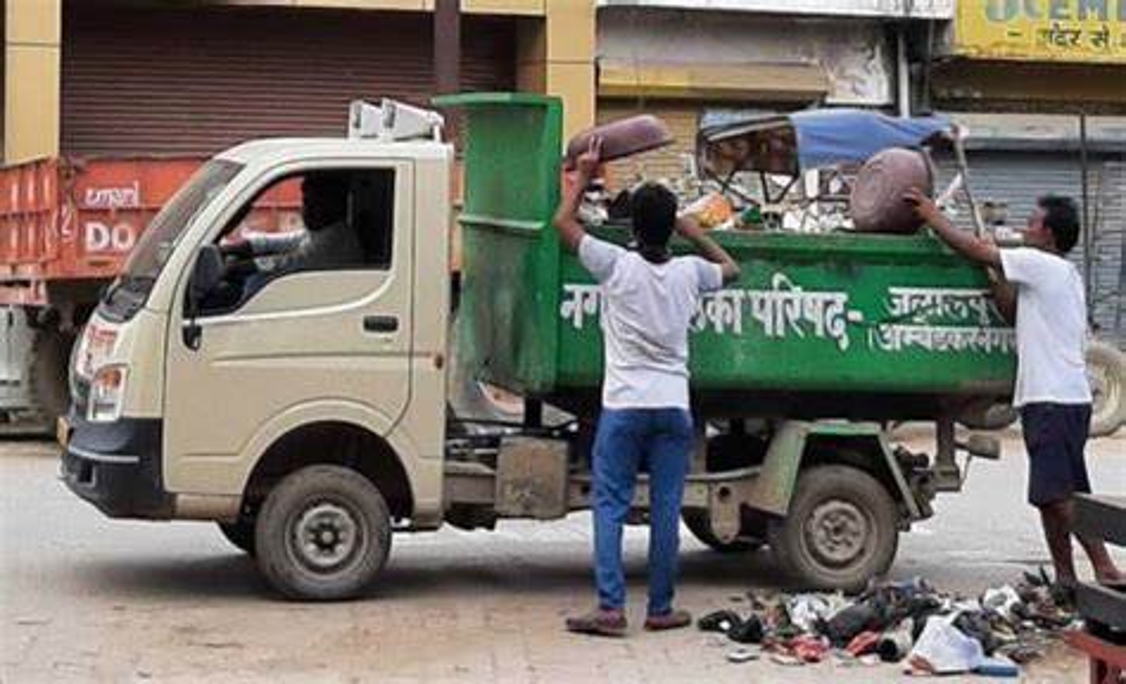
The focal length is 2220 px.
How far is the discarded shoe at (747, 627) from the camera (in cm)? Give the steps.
Opposite edges: (726, 634), (764, 634)
True size across the line of sight ~ 16.2 cm
Size in pixels = 764 - 726 = 38 px
Distance from the camera = focal length * true size / size in pixels = 2220 * 16.2 / 38 = 946.4 cm
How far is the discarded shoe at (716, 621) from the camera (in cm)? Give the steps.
Opposite edges: (697, 618), (742, 624)
True size across the line of sight ~ 19.6 cm
Size in pixels = sqrt((742 - 697)**2 + (624 - 618)**2) = 45 px
Distance from the camera = focal length * true size / size in pixels = 2220 * 19.6 / 45 = 966.9 cm
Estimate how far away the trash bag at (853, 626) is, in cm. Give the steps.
Opposite edges: (827, 637), (882, 610)
True size across the line of sight ~ 25.9 cm
Size in pixels = sqrt((882 - 827)**2 + (637 - 610)**2) = 61 px
Distance from the camera = focal length * true size / size in pixels = 2220 * 25.9 / 61 = 942.6 cm
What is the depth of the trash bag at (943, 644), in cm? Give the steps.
Opposite edges: (907, 655), (985, 655)
True size across the line of sight ~ 31.4 cm
Size in pixels = 985 - 907 = 78 px
Distance from the camera = focal length * true size / size in pixels = 2220 * 31.4 / 78 = 893.7 cm
